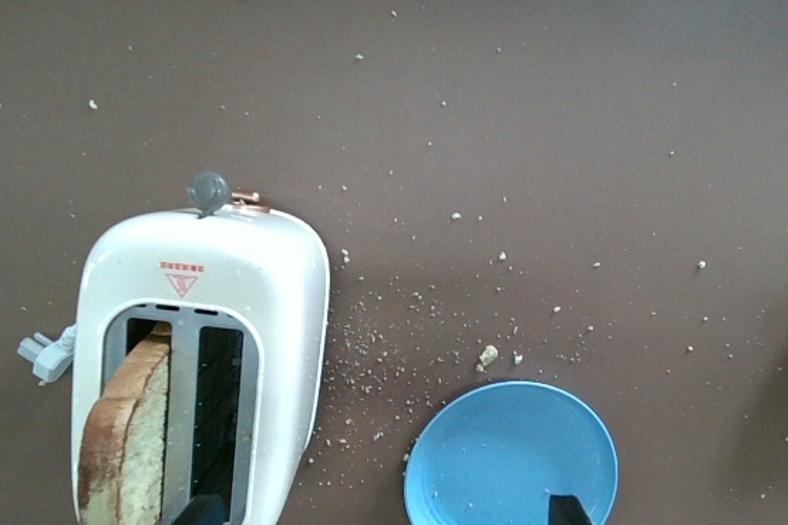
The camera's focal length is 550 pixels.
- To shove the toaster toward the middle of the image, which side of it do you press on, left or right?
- Left.
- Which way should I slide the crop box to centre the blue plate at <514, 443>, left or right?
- Right.
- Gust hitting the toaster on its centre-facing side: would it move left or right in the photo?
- Left.
